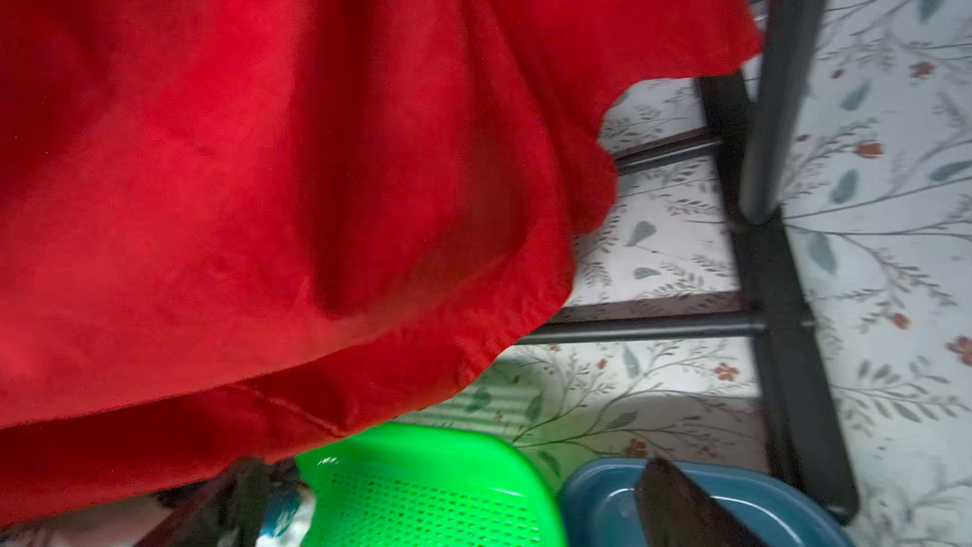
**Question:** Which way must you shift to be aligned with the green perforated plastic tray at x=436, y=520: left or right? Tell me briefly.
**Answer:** Left, judging by the image.

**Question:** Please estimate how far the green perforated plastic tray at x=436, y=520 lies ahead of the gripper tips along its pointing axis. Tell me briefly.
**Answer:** Something like 16.5 centimetres.

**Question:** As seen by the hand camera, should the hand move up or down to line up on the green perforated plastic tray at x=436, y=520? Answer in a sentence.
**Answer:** The answer is down.

